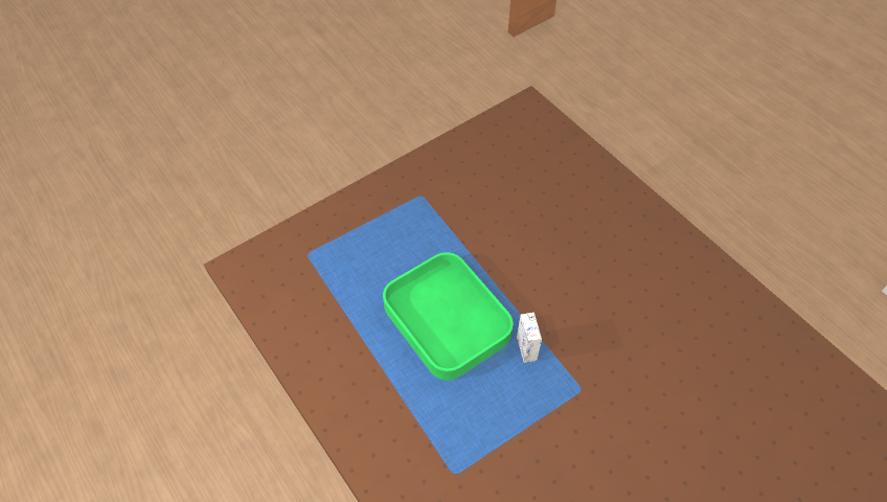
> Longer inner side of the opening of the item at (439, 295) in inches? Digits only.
7
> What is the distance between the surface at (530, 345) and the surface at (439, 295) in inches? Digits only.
8
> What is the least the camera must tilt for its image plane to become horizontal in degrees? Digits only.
34
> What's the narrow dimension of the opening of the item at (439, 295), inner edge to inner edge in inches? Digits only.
6
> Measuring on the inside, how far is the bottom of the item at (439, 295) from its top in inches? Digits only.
1
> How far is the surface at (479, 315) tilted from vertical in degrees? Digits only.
90
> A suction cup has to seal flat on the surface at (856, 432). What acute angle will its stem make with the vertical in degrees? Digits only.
0
